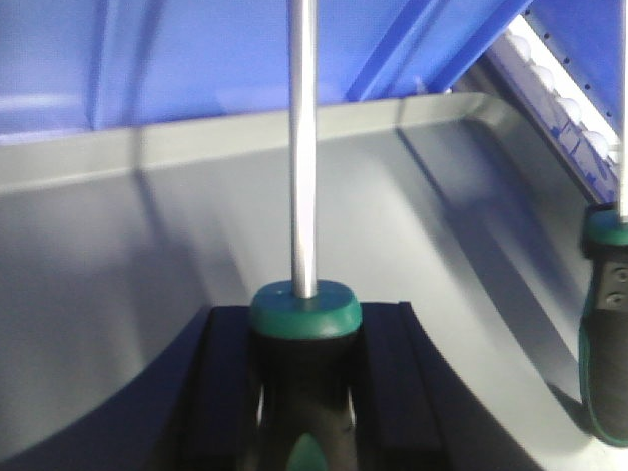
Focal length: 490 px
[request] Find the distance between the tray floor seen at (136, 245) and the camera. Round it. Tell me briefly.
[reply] Its depth is about 19 centimetres.
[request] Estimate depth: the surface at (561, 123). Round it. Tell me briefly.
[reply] The depth is 34 centimetres.
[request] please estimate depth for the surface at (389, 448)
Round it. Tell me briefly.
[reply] The depth is 7 centimetres.
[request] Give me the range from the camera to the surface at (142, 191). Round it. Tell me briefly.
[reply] I'd estimate 21 centimetres.
